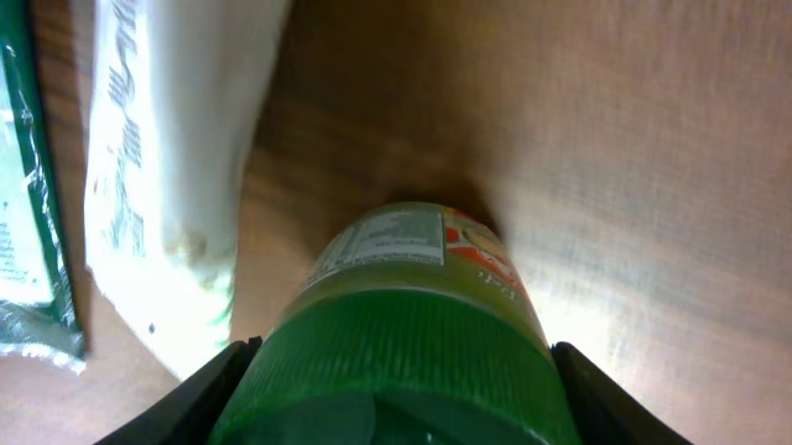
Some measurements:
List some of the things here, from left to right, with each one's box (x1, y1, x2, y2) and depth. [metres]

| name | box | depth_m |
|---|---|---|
| green plastic packet | [0, 0, 84, 372] | 0.169 |
| white plastic packet | [84, 0, 290, 379] | 0.078 |

